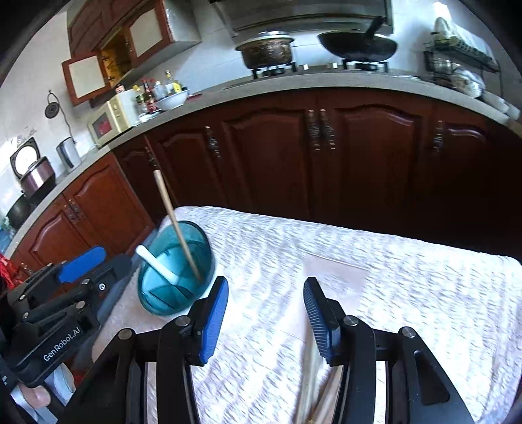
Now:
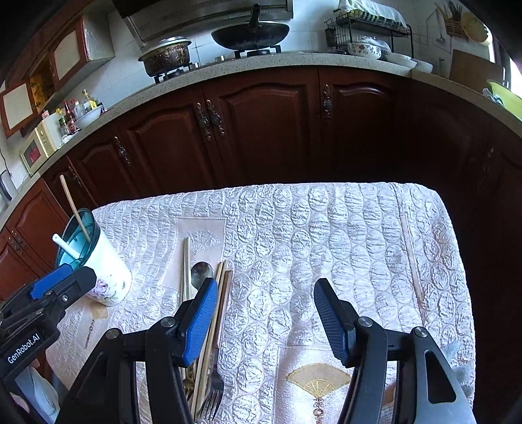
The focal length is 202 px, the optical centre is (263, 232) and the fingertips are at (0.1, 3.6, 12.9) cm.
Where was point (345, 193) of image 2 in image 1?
[472, 265]
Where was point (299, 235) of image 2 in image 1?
[430, 301]
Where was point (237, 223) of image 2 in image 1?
[378, 277]
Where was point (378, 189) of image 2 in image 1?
[493, 264]
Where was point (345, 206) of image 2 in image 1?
[470, 278]
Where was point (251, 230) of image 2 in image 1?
[390, 287]
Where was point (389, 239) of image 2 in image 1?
[490, 314]
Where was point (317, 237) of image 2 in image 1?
[443, 305]
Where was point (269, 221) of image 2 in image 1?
[409, 282]
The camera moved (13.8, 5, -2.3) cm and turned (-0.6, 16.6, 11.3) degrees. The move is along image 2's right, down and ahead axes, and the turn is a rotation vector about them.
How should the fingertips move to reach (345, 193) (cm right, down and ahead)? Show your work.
Match in image 1: (472, 265)
Lens distortion: noticeable, but triangulation still works here
Corrected for the turn = (472, 265) rotated by (0.6, -16.6, -11.3) degrees = (378, 228)
Shift in y = 228 - 193 = 35 px
Pixels from centre = 228 - 232 = -4 px
Depth = (focal length · move down - pixels from centre · move ahead) / shift = (202 · 5 - (-4) · (-2.3)) / 35 = (1010 - 9.2) / 35 = 1000.8 / 35 = 28.6 cm
Right of the camera ≈ 12.7 cm
Down from the camera ≈ -5.9 cm
From the fingertips = (right, down, depth) - fingertips = (12.7, -5.9, 28.6) - (0.1, 3.6, 12.9) = (12.6, -9.5, 15.7) cm
Between the fingers? no
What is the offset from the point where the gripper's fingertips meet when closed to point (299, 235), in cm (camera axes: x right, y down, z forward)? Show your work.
Match in image 1: (430, 301)
Lens distortion: too large to triangulate
Depth ≈ 29.4 cm
Right of the camera = (x - centre x) · depth / focal length = (299 - 263) · 29.4 / 202 = 5.2 cm
Down from the camera = (y - centre y) · depth / focal length = (235 - 232) · 29.4 / 202 = 0.4 cm
From the fingertips = (right, down, depth) - fingertips = (5.2, 0.4, 29.4) - (0.1, 3.6, 12.9) = (5.1, -3.2, 16.5) cm
Between the fingers? no
